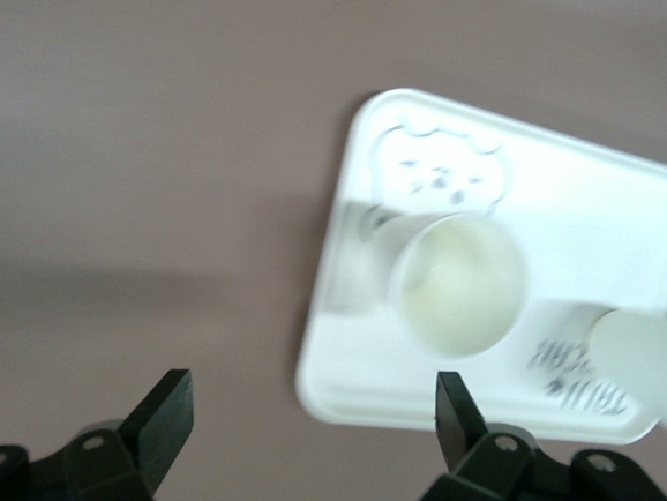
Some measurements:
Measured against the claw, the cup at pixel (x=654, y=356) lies right.
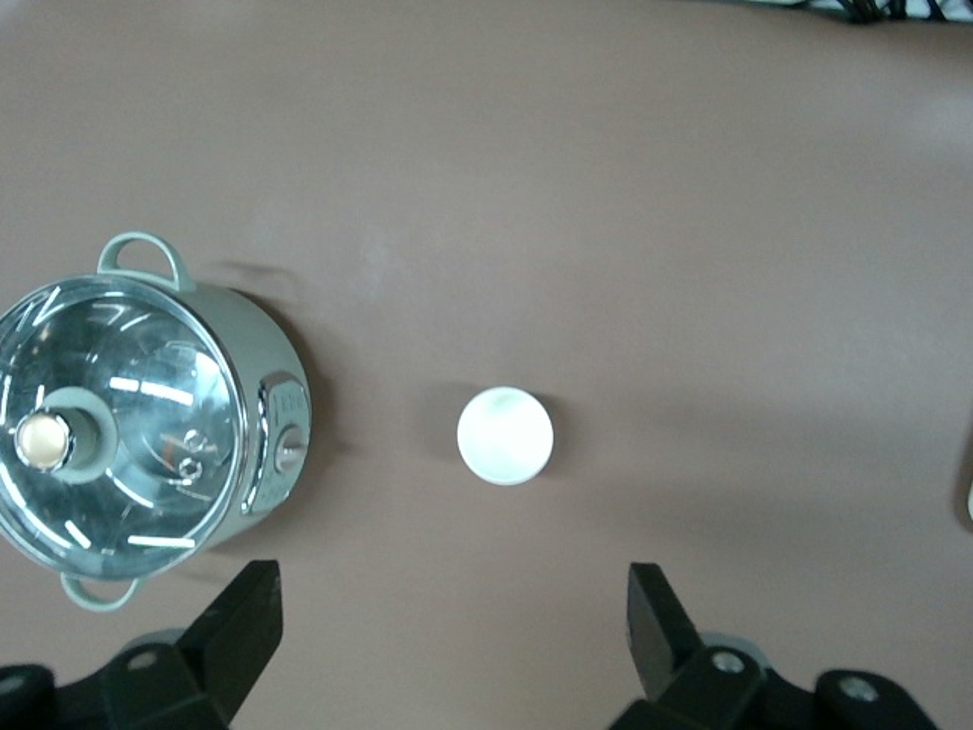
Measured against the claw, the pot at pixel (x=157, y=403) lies left.
